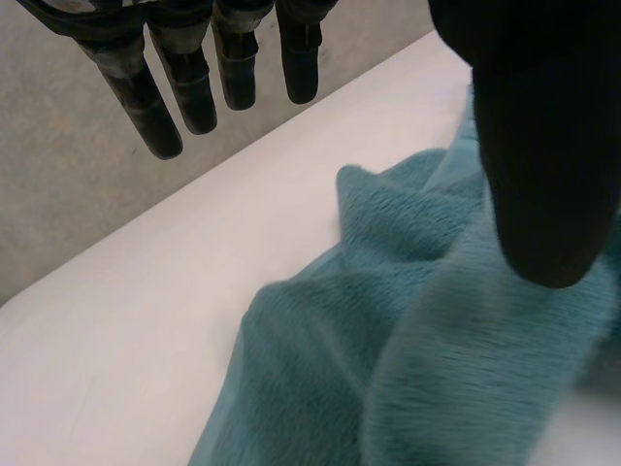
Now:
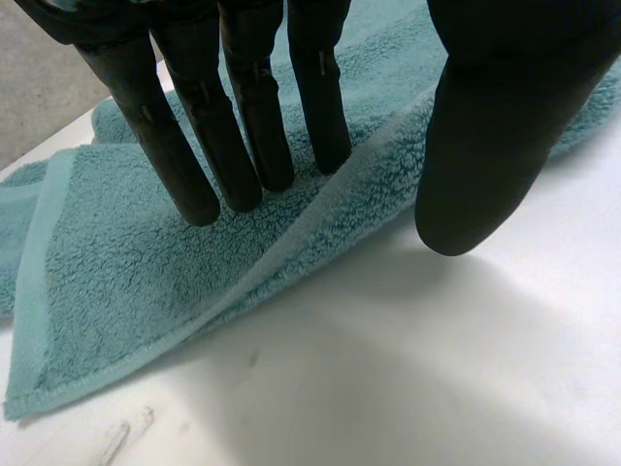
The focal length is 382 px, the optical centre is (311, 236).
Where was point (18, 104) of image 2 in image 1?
[160, 166]
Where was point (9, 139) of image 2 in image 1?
[150, 191]
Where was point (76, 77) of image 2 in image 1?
[202, 146]
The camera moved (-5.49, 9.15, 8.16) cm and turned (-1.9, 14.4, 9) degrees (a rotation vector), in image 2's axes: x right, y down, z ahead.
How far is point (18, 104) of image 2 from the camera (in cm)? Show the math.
Same point in image 1: (160, 166)
Lens distortion: small
Corrected for the turn = (160, 166) rotated by (1.9, -14.4, -9) degrees = (20, 178)
Parallax in y = 178 - 104 = 74 px
Pixels from centre = 178 - 236 = -58 px
Depth = (focal length · move down - pixels from centre · move ahead) / parallax = (382 · 9.15 - (-58) · 8.16) / 74 = (3495.3 - (-473.28)) / 74 = 3968.58 / 74 = 53.6 cm
